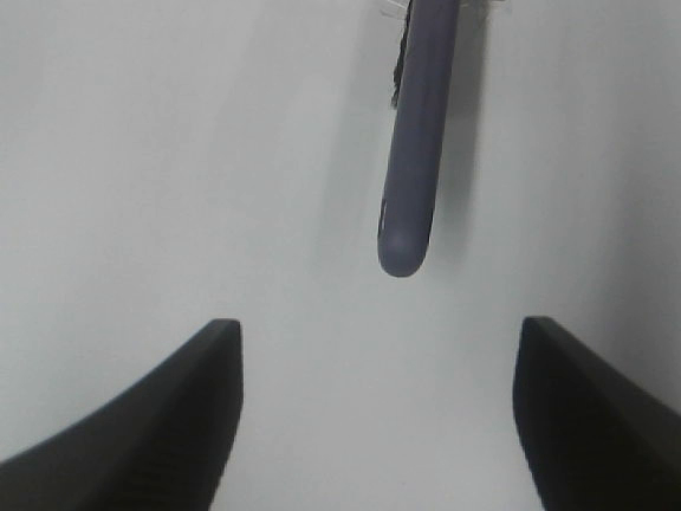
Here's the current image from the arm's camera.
How far ahead of the fingertips is the brush handle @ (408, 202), measured along the gripper's pointing direction? (in mm) Just the number.
Answer:
189
Gripper aimed at the brush handle, within 17 mm? Yes or no?
Answer:
no
